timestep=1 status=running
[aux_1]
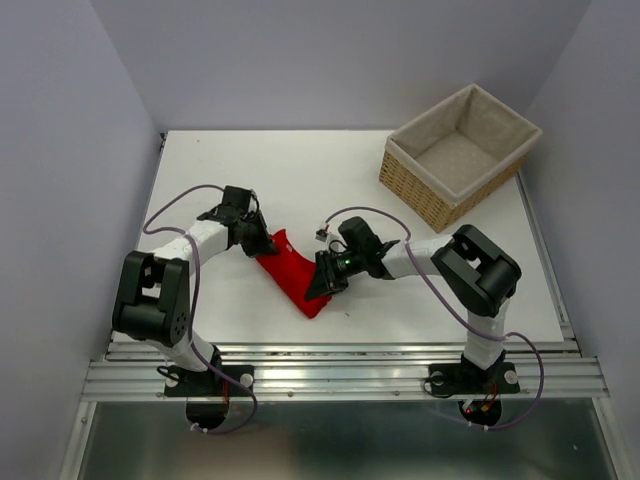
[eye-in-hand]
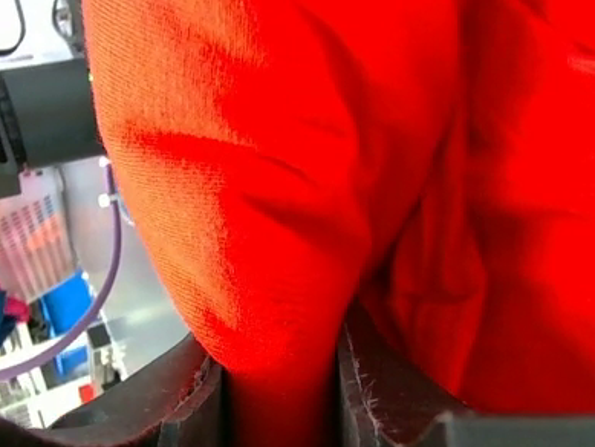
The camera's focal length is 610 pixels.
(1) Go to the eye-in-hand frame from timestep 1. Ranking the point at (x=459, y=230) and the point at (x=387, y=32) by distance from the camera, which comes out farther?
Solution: The point at (x=459, y=230).
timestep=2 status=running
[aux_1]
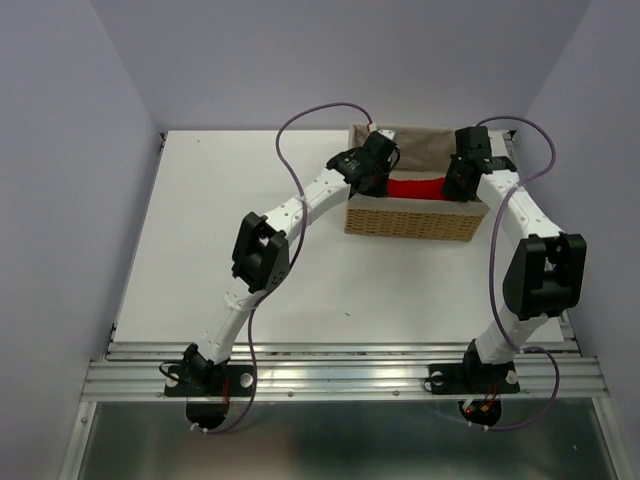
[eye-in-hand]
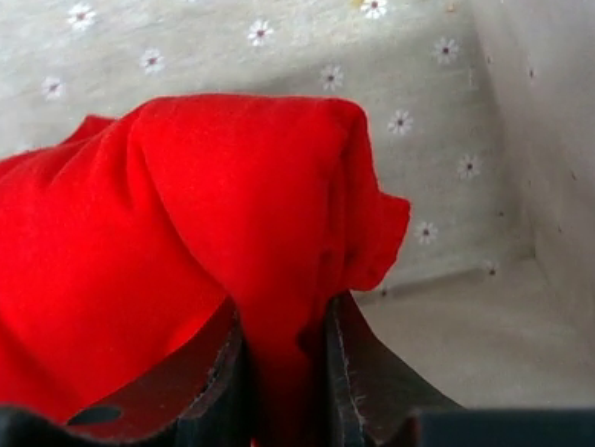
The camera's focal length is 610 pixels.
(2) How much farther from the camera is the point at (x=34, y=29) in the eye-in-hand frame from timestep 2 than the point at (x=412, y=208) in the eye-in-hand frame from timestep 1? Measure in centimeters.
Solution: 13.5cm.
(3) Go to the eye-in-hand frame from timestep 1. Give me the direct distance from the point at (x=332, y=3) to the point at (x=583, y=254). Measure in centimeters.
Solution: About 5.9cm.
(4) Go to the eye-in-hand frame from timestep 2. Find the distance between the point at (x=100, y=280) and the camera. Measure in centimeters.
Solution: About 14.3cm.
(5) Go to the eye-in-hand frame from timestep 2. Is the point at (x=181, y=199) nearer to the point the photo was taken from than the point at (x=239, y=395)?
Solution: No.
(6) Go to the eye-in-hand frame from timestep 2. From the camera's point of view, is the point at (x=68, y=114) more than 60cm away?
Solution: No.
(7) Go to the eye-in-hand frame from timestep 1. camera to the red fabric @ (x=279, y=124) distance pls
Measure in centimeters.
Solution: About 8.8cm.
